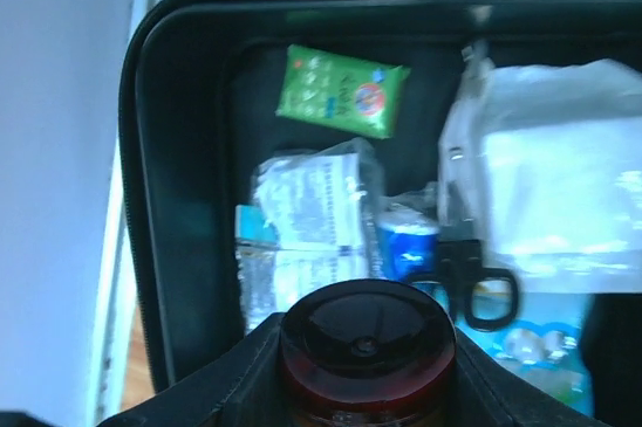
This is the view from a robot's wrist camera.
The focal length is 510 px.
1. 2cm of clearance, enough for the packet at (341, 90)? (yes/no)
No
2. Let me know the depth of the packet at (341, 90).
24.8cm from the camera.
